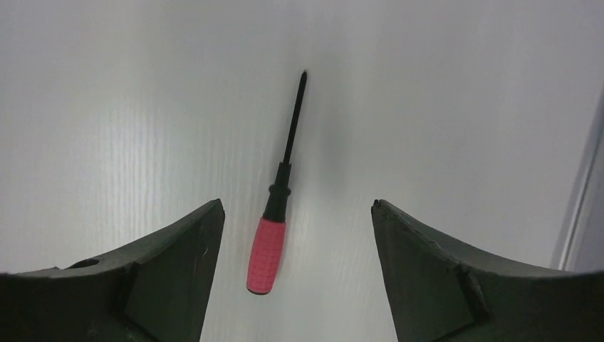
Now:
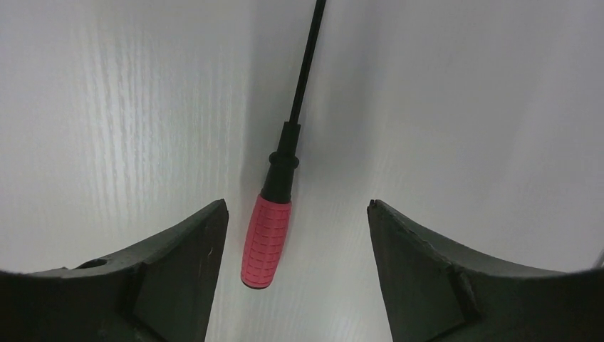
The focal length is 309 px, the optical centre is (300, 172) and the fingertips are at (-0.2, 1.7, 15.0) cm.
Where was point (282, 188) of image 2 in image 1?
[278, 210]
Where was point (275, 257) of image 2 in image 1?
[274, 266]
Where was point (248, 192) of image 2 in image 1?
[253, 217]
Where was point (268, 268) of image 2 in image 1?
[268, 276]
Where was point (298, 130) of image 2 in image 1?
[290, 168]
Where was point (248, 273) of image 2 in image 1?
[252, 280]
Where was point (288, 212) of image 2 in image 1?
[283, 230]
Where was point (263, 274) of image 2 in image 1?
[264, 281]
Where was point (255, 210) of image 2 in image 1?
[258, 230]
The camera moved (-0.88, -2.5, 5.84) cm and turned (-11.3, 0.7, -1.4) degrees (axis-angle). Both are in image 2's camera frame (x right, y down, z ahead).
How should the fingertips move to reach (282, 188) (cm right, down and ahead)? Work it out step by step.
Same point in image 1: (278, 210)
Lens distortion: small
Corrected for the turn = (278, 210) rotated by (11.3, -0.7, 1.4) degrees = (274, 148)
Parallax in y = 148 - 188 = -40 px
Pixels from centre = 148 - 172 = -24 px
Depth = (focal length * move down - pixels from centre * move ahead) / parallax = (309 * (-2.5) - (-24) * 5.84) / (-40) = (-772.5 - (-140.16)) / (-40) = -632.34 / (-40) = 15.8 cm
Right of the camera = (x - centre x) * depth / focal length = (282 - 300) * 15.8 / 309 = -0.9 cm
Down from the camera = (y - centre y) * depth / focal length = (188 - 172) * 15.8 / 309 = 0.8 cm
From the fingertips = (right, down, depth) - fingertips = (-0.9, 0.8, 15.8) - (-0.2, 1.7, 15.0) = (-0.7, -0.9, 0.8) cm
Between the fingers? maybe
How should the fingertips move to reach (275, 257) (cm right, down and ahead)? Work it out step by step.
Same point in image 1: (274, 266)
Lens distortion: small
Corrected for the turn = (274, 266) rotated by (11.3, -0.7, 1.4) degrees = (270, 202)
Parallax in y = 202 - 257 = -55 px
Pixels from centre = 202 - 172 = 30 px
Depth = (focal length * move down - pixels from centre * move ahead) / parallax = (309 * (-2.5) - 30 * 5.84) / (-55) = (-772.5 - 175.2) / (-55) = -947.7 / (-55) = 17.2 cm
Right of the camera = (x - centre x) * depth / focal length = (275 - 300) * 17.2 / 309 = -1.4 cm
Down from the camera = (y - centre y) * depth / focal length = (257 - 172) * 17.2 / 309 = 4.7 cm
From the fingertips = (right, down, depth) - fingertips = (-1.4, 4.7, 17.2) - (-0.2, 1.7, 15.0) = (-1.2, 3.0, 2.2) cm
Between the fingers? no
